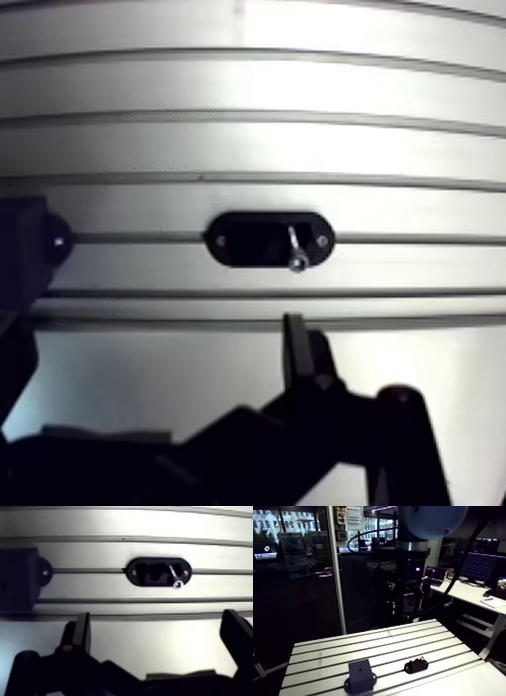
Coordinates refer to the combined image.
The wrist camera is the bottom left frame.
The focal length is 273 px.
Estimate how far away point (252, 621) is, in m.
0.450
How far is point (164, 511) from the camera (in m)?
0.395
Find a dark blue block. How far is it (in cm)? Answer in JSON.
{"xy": [7, 578], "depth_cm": 34.4}
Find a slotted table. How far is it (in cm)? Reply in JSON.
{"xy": [93, 514], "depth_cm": 39.1}
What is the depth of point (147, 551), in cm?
41.3
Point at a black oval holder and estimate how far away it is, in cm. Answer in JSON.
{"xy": [159, 572], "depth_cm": 39.8}
